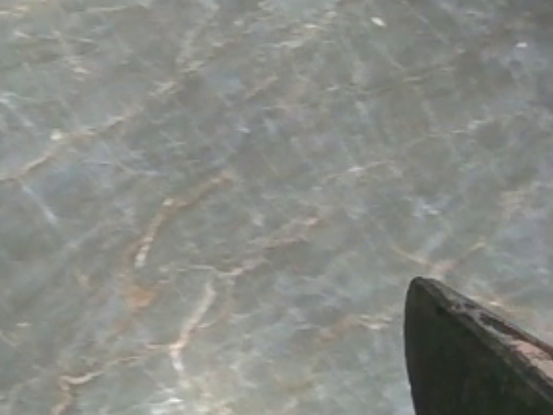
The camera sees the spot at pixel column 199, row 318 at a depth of 36.0 centimeters.
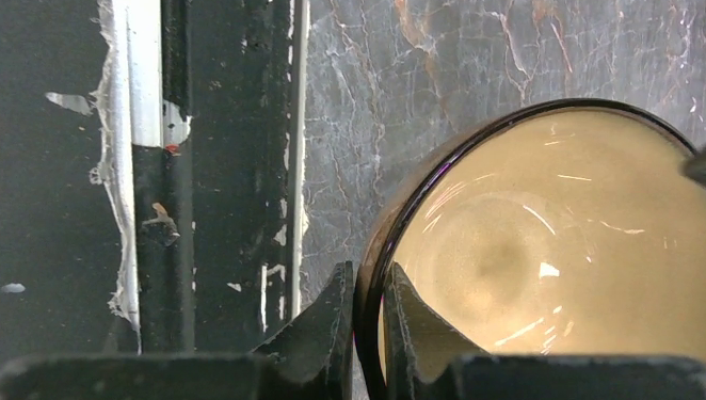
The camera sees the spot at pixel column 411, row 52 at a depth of 21.5 centimeters.
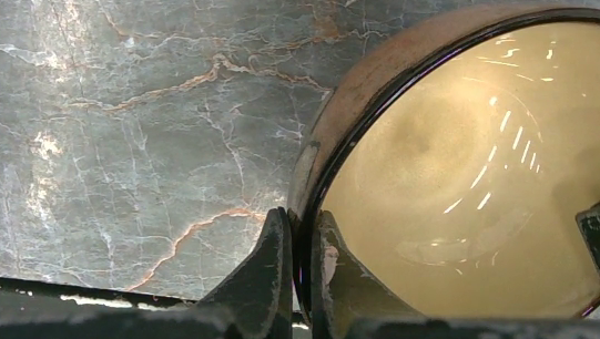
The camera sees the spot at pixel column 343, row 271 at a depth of 9.5 centimeters.
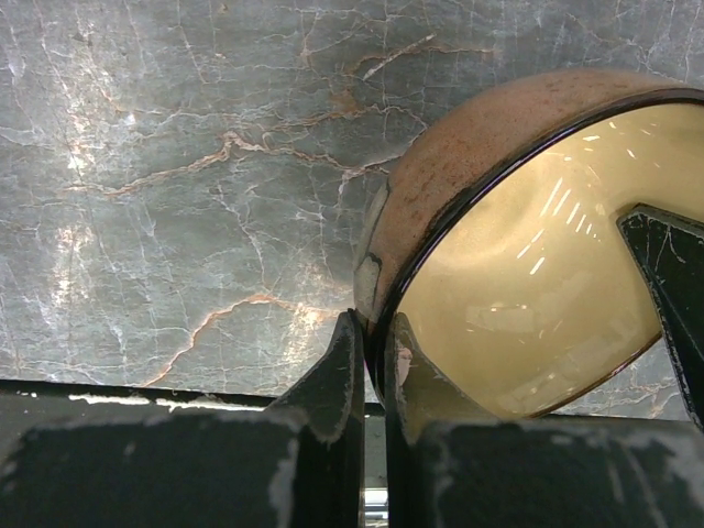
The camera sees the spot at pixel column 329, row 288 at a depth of 21.3 centimeters.
